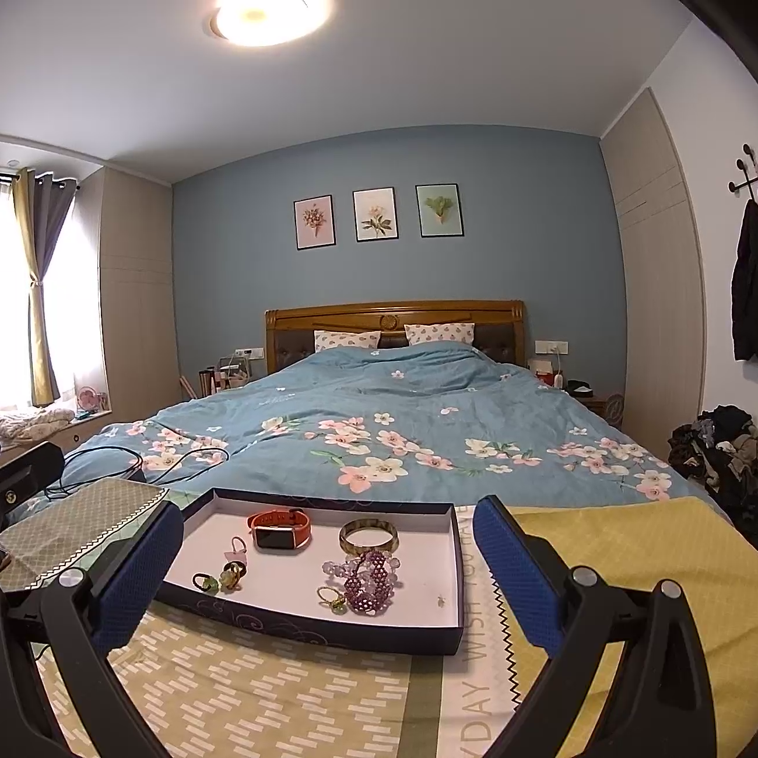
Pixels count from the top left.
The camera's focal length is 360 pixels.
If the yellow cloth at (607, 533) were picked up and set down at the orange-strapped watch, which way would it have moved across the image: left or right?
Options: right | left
left
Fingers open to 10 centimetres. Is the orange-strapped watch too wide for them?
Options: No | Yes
No
